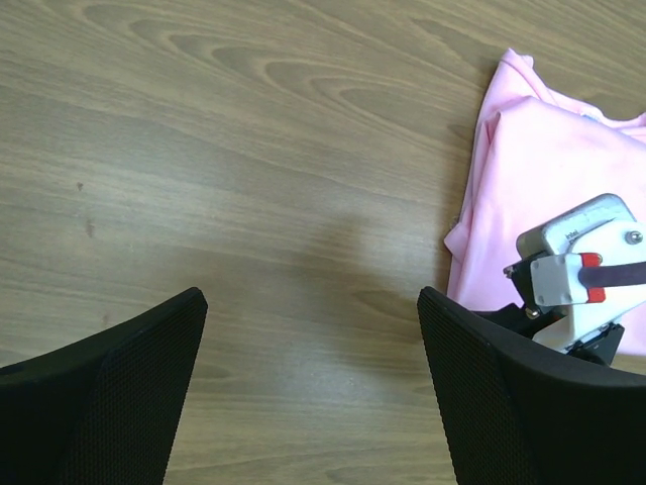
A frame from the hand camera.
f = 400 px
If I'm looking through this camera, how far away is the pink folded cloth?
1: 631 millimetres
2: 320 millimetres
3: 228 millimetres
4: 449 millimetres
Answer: 2
